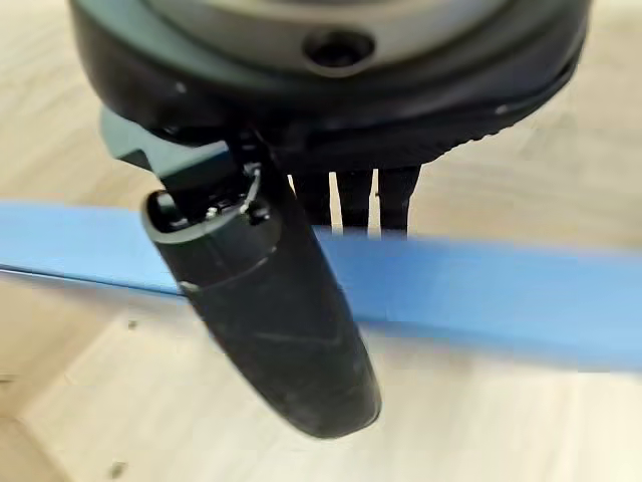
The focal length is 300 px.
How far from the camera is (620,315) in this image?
86 millimetres

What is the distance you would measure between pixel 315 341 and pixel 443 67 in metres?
0.059

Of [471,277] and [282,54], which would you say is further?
[471,277]

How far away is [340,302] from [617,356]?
0.076 meters

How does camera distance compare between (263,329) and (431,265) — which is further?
(431,265)

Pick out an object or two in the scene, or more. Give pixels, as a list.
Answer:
- blue folder (501, 290)

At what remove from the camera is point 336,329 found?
7.4 cm

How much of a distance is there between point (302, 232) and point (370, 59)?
32 millimetres

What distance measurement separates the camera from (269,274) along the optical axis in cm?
5.9

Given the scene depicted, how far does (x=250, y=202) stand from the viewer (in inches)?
2.12

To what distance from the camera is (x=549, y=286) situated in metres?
0.093

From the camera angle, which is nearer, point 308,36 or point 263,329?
point 308,36

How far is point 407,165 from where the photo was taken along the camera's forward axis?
0.064 m

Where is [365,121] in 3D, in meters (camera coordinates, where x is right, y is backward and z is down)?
(0.007, -0.048, -0.021)

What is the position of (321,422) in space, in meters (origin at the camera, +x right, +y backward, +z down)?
(0.000, -0.086, 0.048)

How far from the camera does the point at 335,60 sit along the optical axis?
4.6cm

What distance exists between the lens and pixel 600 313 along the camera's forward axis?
3.43 inches
